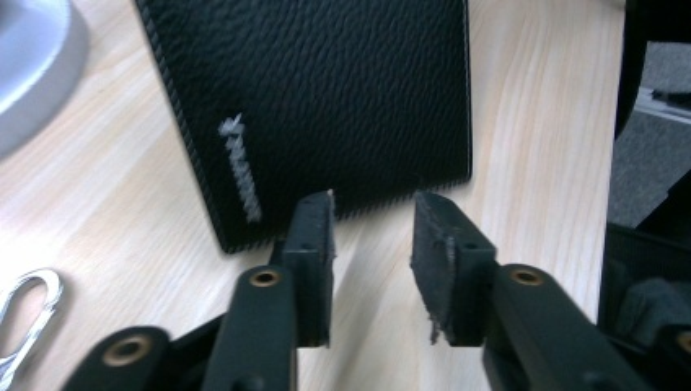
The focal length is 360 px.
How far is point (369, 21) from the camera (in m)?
0.116
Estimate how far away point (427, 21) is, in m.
0.122
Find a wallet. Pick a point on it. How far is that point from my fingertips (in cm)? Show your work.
Where the fingertips would meet: pixel (375, 219), depth: about 11.4 cm
Wallet: pixel (326, 98), depth: about 12.0 cm
Forward = object depth - fingertip depth = 12.0 - 11.4 = 0.6 cm
Right of the fingertips: about -1.6 cm
Down from the fingertips: about -4.0 cm
Total distance = sqrt(forward^2 + right^2 + down^2) = sqrt(0.6^2 + (-1.6)^2 + (-4.0)^2) = 4.3 cm
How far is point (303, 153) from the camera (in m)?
0.124
